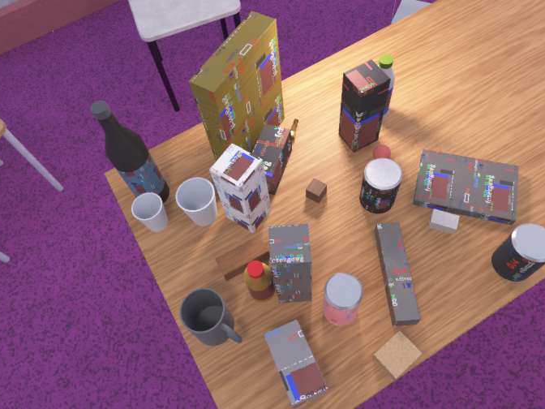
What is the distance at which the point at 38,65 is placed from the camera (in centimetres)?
242.2

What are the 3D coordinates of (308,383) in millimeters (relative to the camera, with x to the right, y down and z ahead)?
(60, 295, 727)

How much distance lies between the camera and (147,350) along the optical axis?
1.620 m

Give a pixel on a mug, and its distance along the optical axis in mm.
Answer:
(206,316), 866 mm

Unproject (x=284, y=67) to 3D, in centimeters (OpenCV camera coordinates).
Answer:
(6.0, -70.1, 225.3)

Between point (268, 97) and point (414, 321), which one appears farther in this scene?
point (268, 97)

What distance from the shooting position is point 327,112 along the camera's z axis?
109.2 cm

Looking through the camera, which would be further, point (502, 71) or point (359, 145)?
point (502, 71)

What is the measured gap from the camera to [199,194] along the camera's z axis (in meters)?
0.961

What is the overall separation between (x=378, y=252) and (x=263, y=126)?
0.371m

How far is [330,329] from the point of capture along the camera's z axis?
2.751ft

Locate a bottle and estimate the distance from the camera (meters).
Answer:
(130,155), 0.835 meters

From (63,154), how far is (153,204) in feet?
4.551

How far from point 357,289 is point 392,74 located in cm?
48.9

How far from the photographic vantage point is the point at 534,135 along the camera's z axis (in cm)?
101.0

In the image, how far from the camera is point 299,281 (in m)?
0.760

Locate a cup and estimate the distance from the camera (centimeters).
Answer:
(196, 200), 97.2 centimeters

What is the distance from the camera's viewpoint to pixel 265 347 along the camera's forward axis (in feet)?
2.730

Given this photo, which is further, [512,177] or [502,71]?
[502,71]

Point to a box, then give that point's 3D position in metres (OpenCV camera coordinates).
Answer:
(396, 275), at (0.236, 0.135, 0.839)

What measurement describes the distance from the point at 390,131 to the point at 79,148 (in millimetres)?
1620
